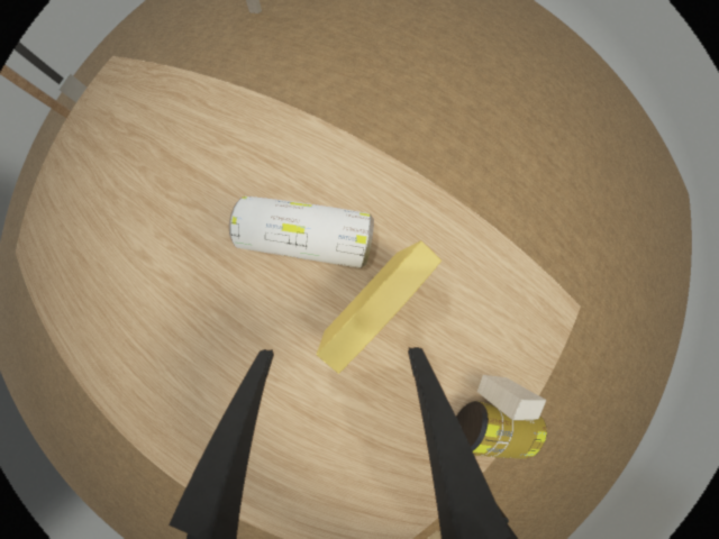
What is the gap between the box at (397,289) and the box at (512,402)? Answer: Roughly 16.3 cm
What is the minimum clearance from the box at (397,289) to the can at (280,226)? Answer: Roughly 1.6 cm
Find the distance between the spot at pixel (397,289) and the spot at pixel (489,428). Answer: Roughly 19.1 cm
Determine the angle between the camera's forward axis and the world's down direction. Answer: Roughly 4°
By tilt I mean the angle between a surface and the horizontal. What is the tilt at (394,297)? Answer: Roughly 0°
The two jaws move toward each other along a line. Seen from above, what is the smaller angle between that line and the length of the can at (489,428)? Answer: Roughly 25°
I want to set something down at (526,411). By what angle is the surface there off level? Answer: Roughly 0°
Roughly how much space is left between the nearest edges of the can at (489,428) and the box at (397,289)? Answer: Roughly 16.3 cm
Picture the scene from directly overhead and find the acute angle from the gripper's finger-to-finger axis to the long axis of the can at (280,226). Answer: Roughly 11°
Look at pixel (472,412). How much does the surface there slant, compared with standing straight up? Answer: Roughly 0°
